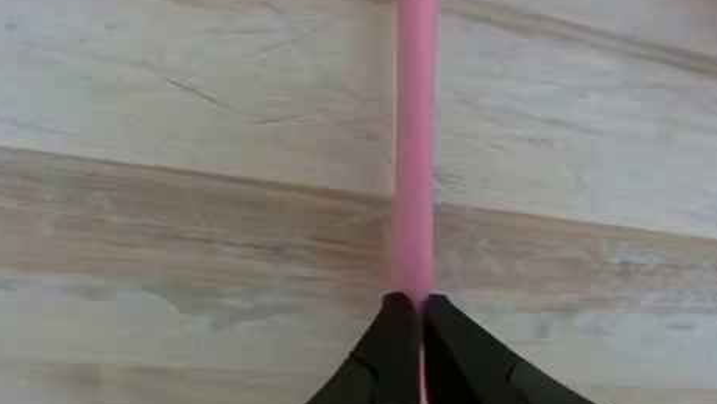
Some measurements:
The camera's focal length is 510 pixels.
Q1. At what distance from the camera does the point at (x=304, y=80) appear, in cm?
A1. approx. 10.7 centimetres

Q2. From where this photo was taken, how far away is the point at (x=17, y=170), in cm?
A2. approx. 10.0 centimetres

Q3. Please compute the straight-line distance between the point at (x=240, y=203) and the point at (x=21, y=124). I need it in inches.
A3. approx. 1.7 inches

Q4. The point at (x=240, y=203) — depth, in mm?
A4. approx. 109 millimetres

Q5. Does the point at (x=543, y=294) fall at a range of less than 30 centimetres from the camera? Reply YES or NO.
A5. YES

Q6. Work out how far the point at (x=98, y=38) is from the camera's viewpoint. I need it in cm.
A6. approx. 9.9 centimetres

